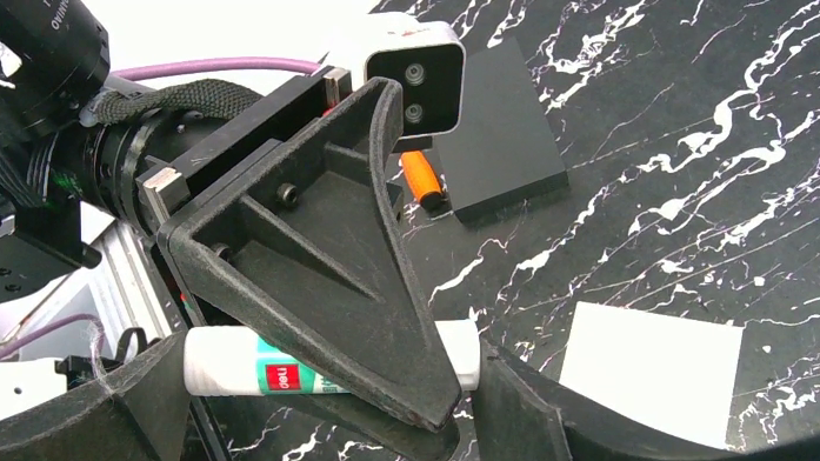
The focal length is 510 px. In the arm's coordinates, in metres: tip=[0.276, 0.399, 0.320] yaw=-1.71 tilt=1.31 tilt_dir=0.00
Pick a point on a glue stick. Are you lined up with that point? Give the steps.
Glue stick: at (234, 365)
Where the gripper would land if it went straight down: (335, 347)
Offset right in the image ≈ -0.016 m
Offset up in the image ≈ -0.008 m
Image right, in the arm's axes = (cos(yaw), sin(yaw)) = (cos(-1.71), sin(-1.71)) = (-0.139, -0.990)
Image up, in the arm's axes = (-sin(yaw), cos(yaw)) = (0.990, -0.139)
Move = offset right × image right + offset up × image up = -0.016 × (-0.139, -0.990) + (-0.008) × (0.990, -0.139) = (-0.006, 0.017) m
Target = tip + move = (0.276, 0.399) + (-0.006, 0.017) = (0.270, 0.416) m
Length of the move = √((-0.006)² + 0.017²) = 0.018 m
Lined up (within 0.02 m)? 0.018 < 0.02, so yes
